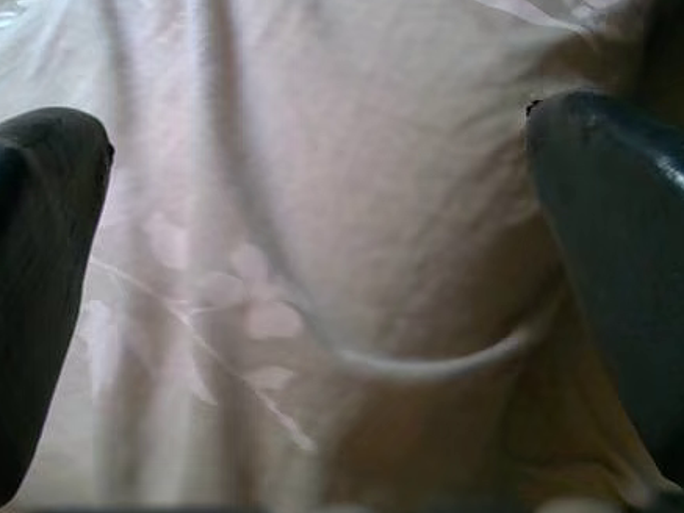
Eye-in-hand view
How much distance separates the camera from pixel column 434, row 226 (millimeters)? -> ~216 mm.
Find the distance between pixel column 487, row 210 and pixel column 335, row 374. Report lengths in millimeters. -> ~79 mm.
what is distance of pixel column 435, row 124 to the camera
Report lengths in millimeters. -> ~230 mm.
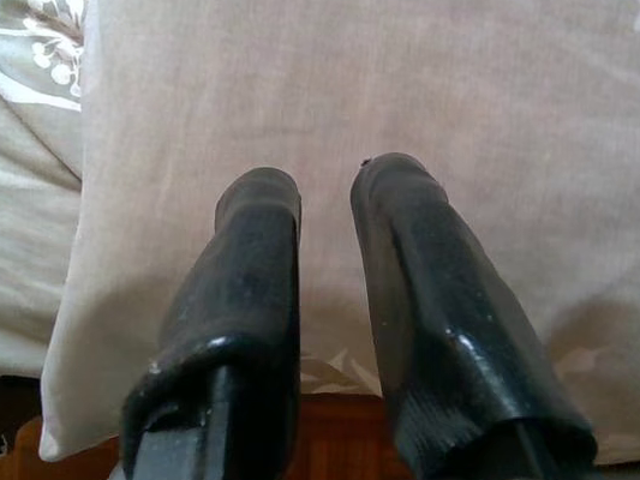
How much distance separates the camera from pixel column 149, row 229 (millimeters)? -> ~177 mm.
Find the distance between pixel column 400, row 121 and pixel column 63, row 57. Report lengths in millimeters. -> ~148 mm.
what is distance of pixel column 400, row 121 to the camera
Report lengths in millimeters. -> ~162 mm.
